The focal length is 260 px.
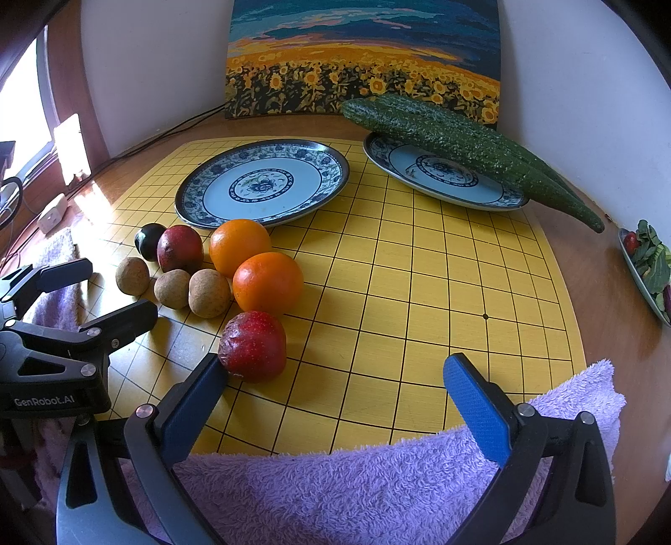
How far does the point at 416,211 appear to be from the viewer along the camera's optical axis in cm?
18.7

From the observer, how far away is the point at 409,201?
19.5 centimetres

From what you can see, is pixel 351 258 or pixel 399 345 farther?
pixel 351 258

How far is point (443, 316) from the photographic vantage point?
0.428 feet

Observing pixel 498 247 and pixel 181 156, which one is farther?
pixel 181 156

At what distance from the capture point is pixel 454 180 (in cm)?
21.4

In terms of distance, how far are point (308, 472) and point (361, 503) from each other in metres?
0.023

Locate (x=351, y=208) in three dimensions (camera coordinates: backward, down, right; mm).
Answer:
(-187, -54, 12)

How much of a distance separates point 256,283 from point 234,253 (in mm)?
27

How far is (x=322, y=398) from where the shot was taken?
0.342 ft

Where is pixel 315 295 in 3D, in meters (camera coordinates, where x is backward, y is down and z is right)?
(-0.138, 0.007, -0.011)

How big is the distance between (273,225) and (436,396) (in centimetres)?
13.1

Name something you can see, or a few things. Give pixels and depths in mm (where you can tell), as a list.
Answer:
- purple towel (378, 482): 72 mm
- sunflower painting (365, 59)

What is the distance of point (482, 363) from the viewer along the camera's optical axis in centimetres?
11.3

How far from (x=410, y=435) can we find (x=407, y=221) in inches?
5.53

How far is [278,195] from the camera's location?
0.190 meters

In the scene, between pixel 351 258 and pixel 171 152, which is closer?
pixel 351 258

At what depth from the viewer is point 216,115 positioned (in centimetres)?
41.2
